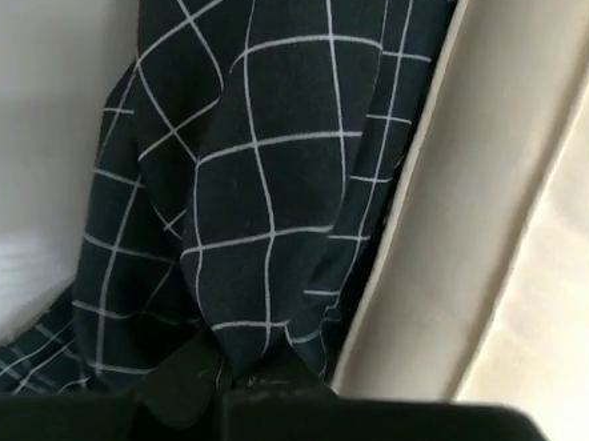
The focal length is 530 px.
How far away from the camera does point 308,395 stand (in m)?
0.077

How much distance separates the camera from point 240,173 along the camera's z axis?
11.0 cm

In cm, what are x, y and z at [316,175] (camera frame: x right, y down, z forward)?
(0.4, -0.9, 10.9)

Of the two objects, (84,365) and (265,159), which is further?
(84,365)

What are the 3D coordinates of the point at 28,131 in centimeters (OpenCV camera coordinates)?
(-6.8, -2.3, 13.1)

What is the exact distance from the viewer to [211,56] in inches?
4.67

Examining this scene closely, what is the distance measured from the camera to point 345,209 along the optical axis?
133 mm

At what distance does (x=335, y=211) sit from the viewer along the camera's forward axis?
0.113m

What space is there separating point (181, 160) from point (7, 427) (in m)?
0.097

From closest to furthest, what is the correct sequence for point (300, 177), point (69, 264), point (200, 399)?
1. point (200, 399)
2. point (300, 177)
3. point (69, 264)

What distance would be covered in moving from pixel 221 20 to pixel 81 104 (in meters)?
0.047

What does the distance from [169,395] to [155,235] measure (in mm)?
61

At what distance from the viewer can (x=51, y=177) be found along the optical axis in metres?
0.139

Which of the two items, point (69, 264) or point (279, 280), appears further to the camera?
point (69, 264)

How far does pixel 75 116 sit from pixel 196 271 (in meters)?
0.059

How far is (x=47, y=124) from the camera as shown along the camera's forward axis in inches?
5.25

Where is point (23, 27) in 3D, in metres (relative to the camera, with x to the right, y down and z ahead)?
(-0.064, -0.045, 0.121)

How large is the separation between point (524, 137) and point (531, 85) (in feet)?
0.040

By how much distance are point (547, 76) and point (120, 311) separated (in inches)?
4.66

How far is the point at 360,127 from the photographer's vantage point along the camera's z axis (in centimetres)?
11.3

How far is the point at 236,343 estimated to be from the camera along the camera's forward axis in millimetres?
101

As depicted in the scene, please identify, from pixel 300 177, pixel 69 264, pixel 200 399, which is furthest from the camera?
pixel 69 264
